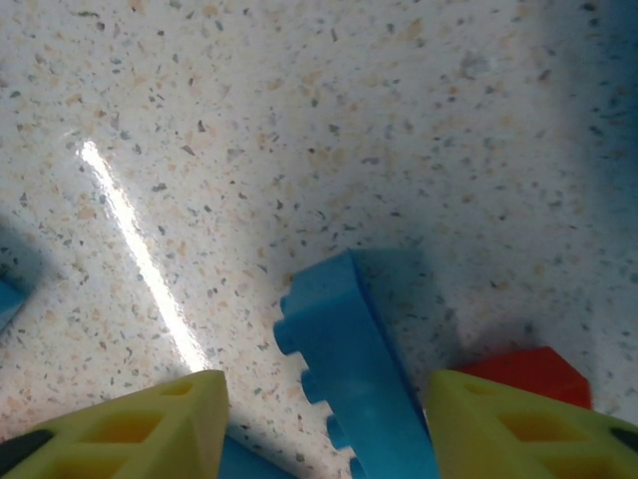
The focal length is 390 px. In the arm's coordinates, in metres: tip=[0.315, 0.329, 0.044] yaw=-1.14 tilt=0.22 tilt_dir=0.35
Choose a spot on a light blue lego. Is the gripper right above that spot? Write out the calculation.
Light blue lego: at (12, 299)
Where the gripper would land: (326, 383)
Error right in the picture ≈ -0.094 m
Error up in the picture ≈ 0.013 m
Picture right, in the arm's axes = (cos(yaw), sin(yaw)) = (cos(-1.14), sin(-1.14)) = (0.418, -0.909)
Picture up, in the arm's axes = (-sin(yaw), cos(yaw)) = (0.909, 0.418)
Move = error right × picture right + error up × picture up = -0.094 × (0.418, -0.909) + 0.013 × (0.909, 0.418) = (-0.027, 0.091) m
Goal = tip + move = (0.315, 0.329) + (-0.027, 0.091) = (0.288, 0.420) m
Distance to move = √((-0.027)² + 0.091²) = 0.095 m
Lined up (within 0.02 m)? 0.095 ≥ 0.02, so no
